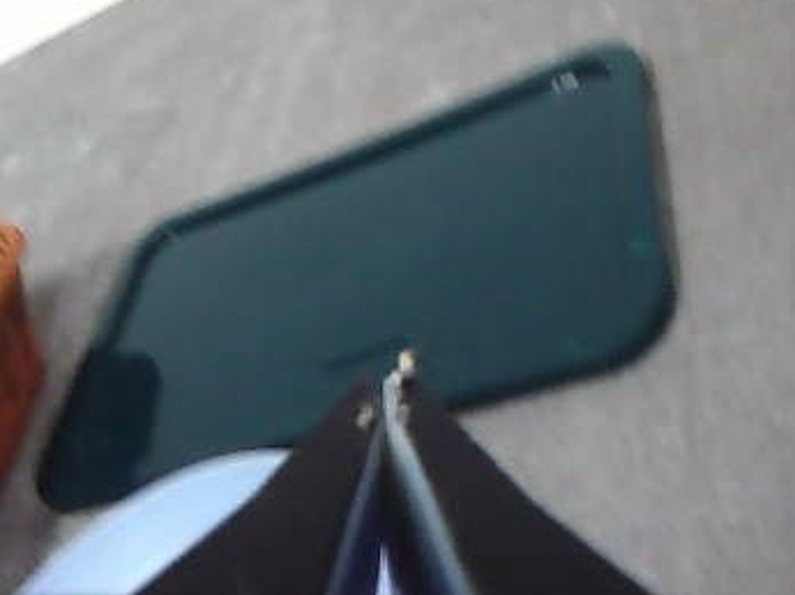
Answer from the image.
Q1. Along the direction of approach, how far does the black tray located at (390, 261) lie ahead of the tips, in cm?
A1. 25.7 cm.

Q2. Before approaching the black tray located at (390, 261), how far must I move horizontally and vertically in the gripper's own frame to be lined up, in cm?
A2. Right by 0.2 cm, down by 9.3 cm.

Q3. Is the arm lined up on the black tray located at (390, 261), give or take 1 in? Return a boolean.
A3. False

